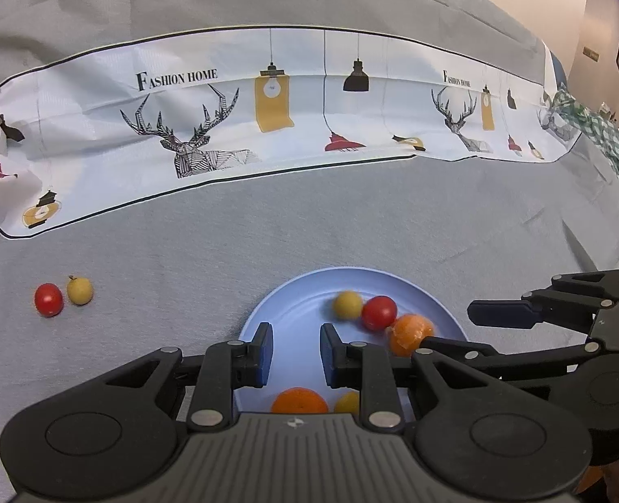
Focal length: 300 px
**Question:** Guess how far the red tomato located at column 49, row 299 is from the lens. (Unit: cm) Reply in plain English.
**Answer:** From the viewpoint of this photo, the red tomato located at column 49, row 299 is 19.6 cm away.

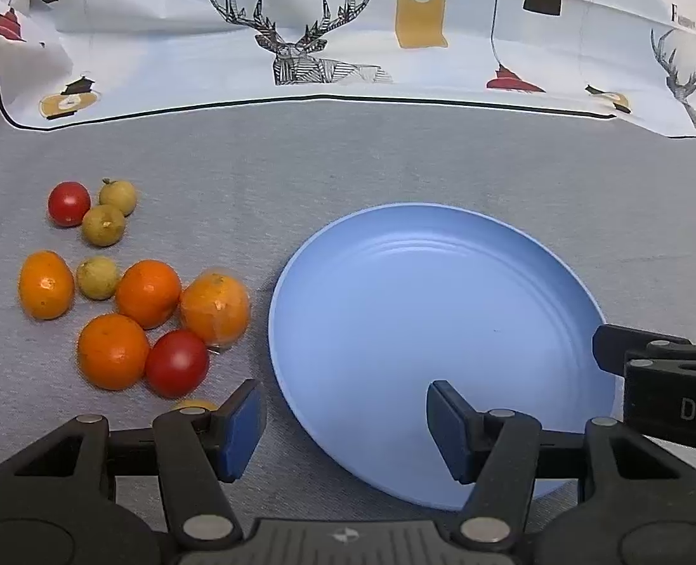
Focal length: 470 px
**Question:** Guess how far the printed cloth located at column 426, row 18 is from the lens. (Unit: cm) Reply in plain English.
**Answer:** From the viewpoint of this photo, the printed cloth located at column 426, row 18 is 49.8 cm away.

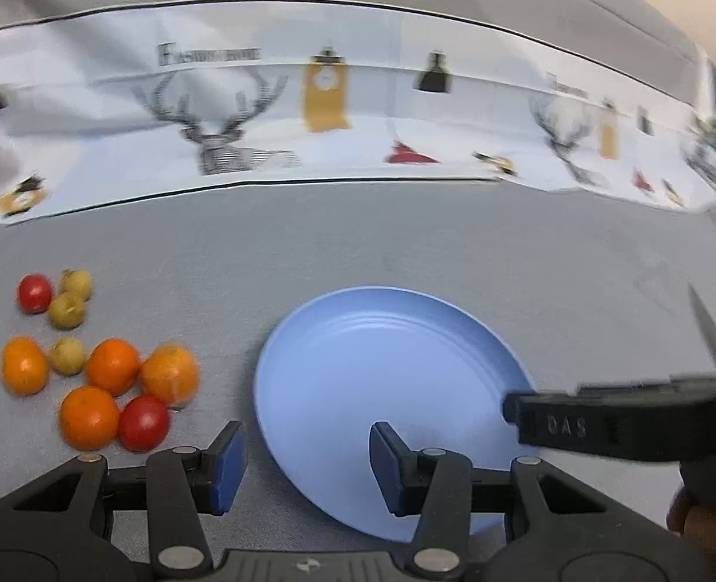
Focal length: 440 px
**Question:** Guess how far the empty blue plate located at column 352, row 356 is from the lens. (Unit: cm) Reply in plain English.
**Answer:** From the viewpoint of this photo, the empty blue plate located at column 352, row 356 is 31.5 cm away.

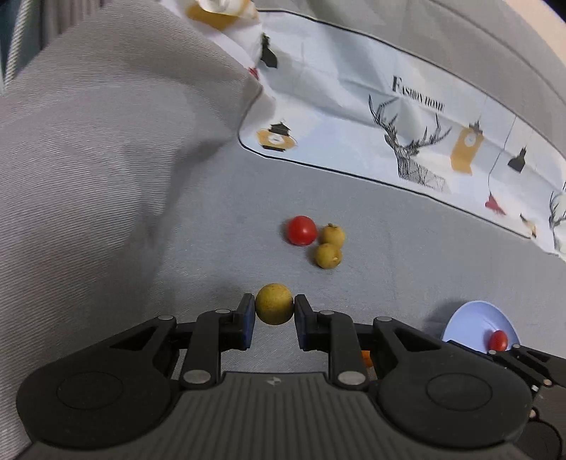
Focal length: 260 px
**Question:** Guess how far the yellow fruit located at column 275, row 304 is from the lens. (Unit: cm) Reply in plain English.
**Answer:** From the viewpoint of this photo, the yellow fruit located at column 275, row 304 is 14.2 cm away.

